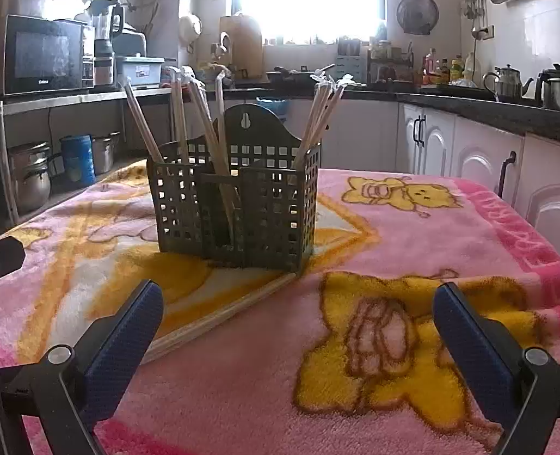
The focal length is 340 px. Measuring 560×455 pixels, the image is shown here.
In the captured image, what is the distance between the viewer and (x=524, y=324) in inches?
8.58

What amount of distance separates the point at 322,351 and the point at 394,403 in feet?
0.227

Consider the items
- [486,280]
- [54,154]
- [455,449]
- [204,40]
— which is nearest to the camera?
[455,449]

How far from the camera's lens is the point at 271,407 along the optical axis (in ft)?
0.617

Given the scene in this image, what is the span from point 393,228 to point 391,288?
15.6cm

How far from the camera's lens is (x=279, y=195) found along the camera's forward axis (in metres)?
0.312

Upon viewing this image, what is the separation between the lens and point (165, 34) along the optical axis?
183.1 cm

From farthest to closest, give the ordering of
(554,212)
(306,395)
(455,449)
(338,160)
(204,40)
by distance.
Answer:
(204,40), (338,160), (554,212), (306,395), (455,449)

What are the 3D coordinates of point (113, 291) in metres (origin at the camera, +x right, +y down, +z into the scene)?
(-0.166, 0.067, 0.300)

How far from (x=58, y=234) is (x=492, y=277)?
1.810 feet

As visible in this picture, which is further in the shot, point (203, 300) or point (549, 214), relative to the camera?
point (549, 214)

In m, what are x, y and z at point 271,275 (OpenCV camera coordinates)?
(-0.008, 0.048, 0.334)

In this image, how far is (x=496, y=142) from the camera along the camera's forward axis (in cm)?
59.9

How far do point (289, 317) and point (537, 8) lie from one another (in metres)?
1.592

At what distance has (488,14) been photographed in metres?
1.348

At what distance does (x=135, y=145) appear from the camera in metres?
1.880

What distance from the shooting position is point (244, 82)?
2127mm

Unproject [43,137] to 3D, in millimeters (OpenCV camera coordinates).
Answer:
(-1108, -379, 1224)

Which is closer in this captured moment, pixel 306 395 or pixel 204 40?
pixel 306 395

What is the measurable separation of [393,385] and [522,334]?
0.124m

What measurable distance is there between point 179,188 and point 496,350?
0.325 m

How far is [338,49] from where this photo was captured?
2.001m

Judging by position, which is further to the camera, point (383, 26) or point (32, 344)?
point (383, 26)
